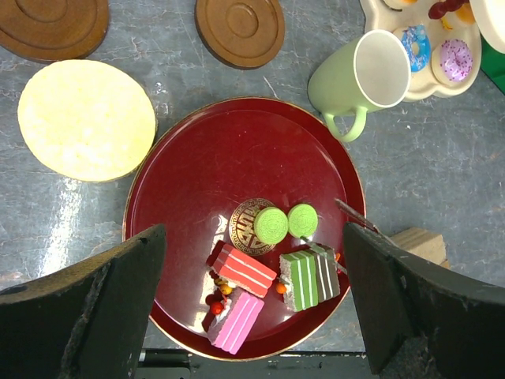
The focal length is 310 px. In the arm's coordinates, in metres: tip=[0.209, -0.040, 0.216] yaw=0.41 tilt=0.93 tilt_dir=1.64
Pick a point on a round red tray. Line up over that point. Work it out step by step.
Round red tray: pixel (198, 158)
Where the gripper would land: (178, 206)
Offset right in the picture ≈ 0.022 m
Offset up in the picture ≈ 0.054 m
Picture right, in the arm's axes = (cos(yaw), sin(yaw)) = (cos(0.41), sin(0.41)) = (0.917, 0.399)
Picture up, in the arm's axes = (-sin(yaw), cos(yaw)) = (-0.399, 0.917)
Move = offset right × picture right + offset up × picture up = 0.022 × (0.917, 0.399) + 0.054 × (-0.399, 0.917) = (-0.001, 0.058) m
Target = tip + move = (0.209, -0.040) + (-0.001, 0.058) = (0.208, 0.018) m
Length of the move = √((-0.001)² + 0.058²) = 0.058 m
Lined up before moving (within 0.02 m)? 0.058 ≥ 0.02, so no
